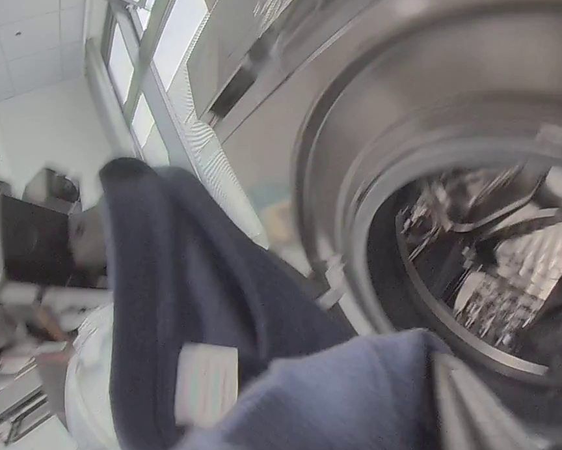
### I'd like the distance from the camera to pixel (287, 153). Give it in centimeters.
Approximately 32.6 centimeters.

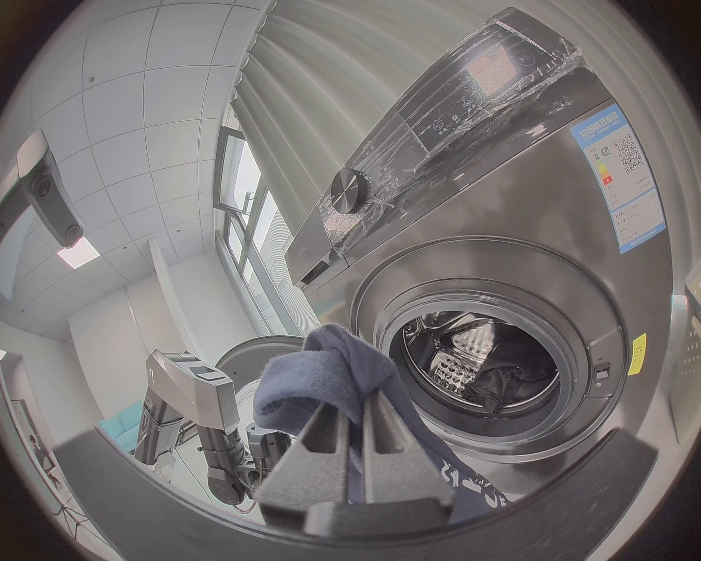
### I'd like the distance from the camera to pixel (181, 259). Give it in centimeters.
Approximately 279.3 centimeters.

